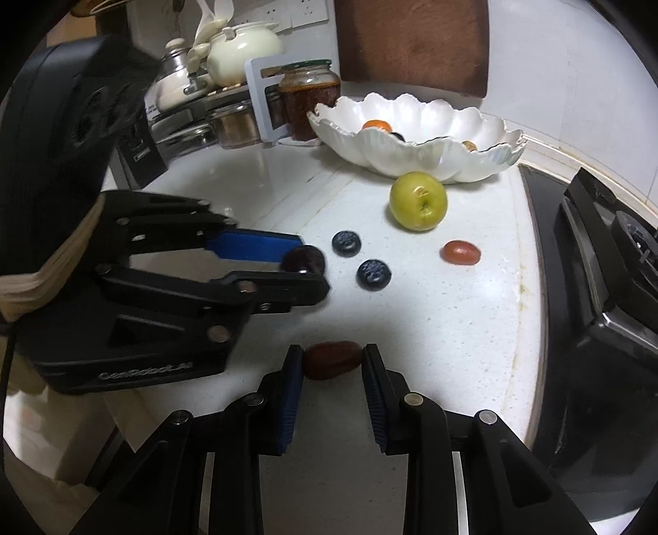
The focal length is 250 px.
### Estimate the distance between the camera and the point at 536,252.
0.172 meters.

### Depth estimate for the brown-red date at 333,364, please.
0.119 meters.

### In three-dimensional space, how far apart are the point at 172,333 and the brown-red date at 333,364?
0.076 meters.

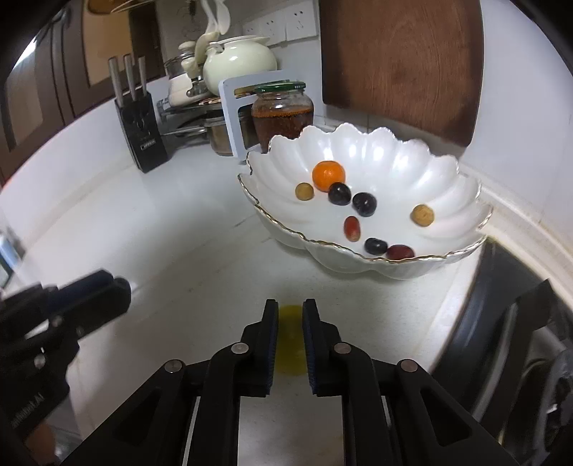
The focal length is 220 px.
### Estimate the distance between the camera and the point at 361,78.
0.258 meters.

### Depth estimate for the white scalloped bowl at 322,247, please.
0.135 meters.

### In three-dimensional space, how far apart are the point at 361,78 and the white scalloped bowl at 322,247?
0.305 meters.

